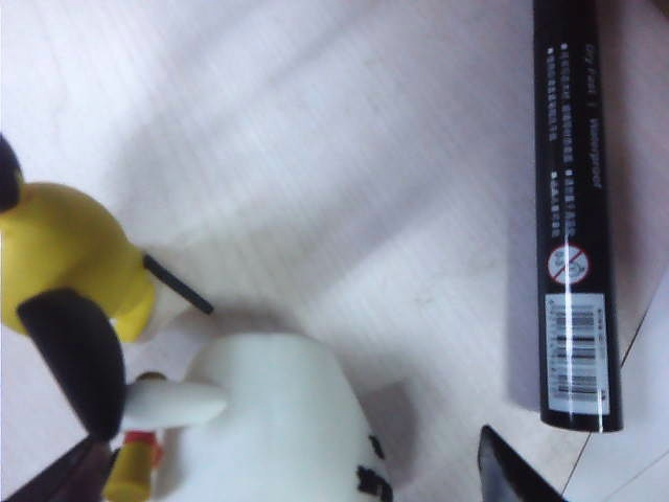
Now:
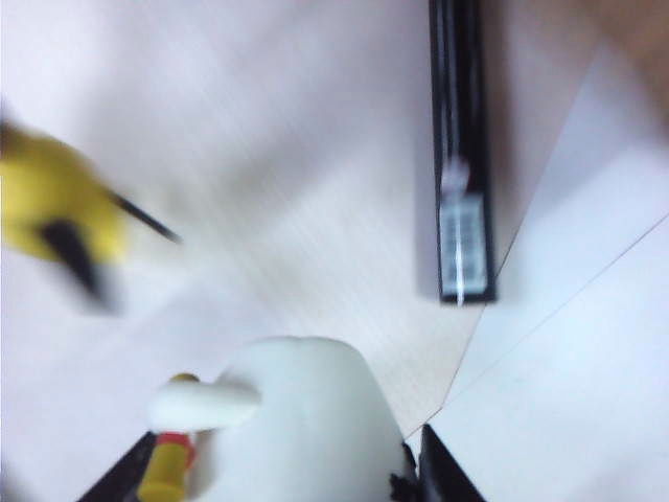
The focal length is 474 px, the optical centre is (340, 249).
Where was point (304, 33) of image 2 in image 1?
[379, 68]
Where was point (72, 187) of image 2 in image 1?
[82, 251]
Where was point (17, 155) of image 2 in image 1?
[14, 208]
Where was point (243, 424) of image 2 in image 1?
moved
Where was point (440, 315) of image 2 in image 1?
[538, 430]
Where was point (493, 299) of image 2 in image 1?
[618, 428]
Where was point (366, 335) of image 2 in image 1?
[438, 447]
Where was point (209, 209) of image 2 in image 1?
[252, 271]
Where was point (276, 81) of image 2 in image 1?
[342, 122]
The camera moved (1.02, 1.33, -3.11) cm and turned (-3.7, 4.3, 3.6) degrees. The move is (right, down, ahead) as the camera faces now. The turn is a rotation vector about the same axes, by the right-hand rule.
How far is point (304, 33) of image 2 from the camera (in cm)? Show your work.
Same point in image 1: (379, 68)
Lens distortion: small
With the camera's turn undone = (379, 68) rotated by (3.7, -4.3, -3.6) degrees = (331, 31)
Parallax in x = 331 - 304 = 27 px
Pixels from centre = 331 - 340 = -9 px
Depth = (focal length * move right - pixels from centre * move ahead) / parallax = (474 * 1.02 - (-9) * (-3.11)) / 27 = (483.48 - 27.99) / 27 = 455.49 / 27 = 16.9 cm
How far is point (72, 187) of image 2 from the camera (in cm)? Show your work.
Same point in image 1: (82, 251)
Lens distortion: small
With the camera's turn undone = (82, 251) rotated by (3.7, -4.3, -3.6) degrees = (33, 238)
Parallax in y = 238 - 187 = 51 px
Pixels from centre = 238 - 249 = -11 px
Depth = (focal length * move down - pixels from centre * move ahead) / parallax = (474 * 1.33 - (-11) * (-3.11)) / 51 = (630.42 - 34.21) / 51 = 596.21 / 51 = 11.7 cm
